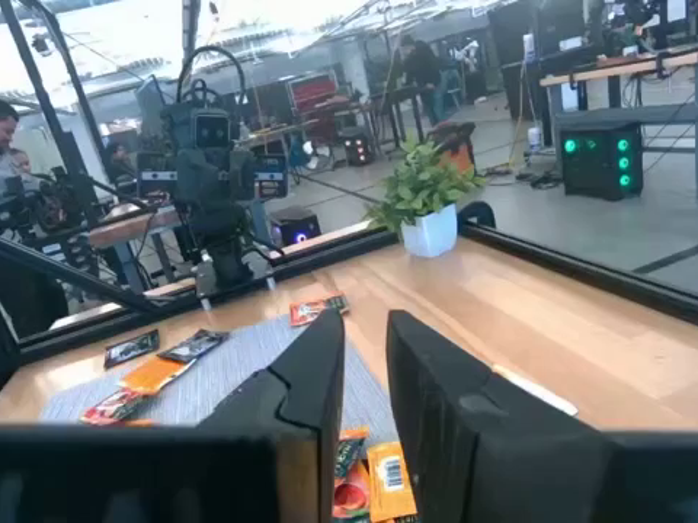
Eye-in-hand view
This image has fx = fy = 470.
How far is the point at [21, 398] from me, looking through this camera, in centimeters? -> 57.4 centimeters, roughly.
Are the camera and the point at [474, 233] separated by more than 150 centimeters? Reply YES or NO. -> NO.
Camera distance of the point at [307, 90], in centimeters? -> Close to 421.5 centimeters.
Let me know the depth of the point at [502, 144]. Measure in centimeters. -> Roughly 443.1 centimeters.
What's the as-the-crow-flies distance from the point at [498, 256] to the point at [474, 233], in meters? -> Roughly 0.083 meters in a straight line.
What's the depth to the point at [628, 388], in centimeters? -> 36.3 centimeters.
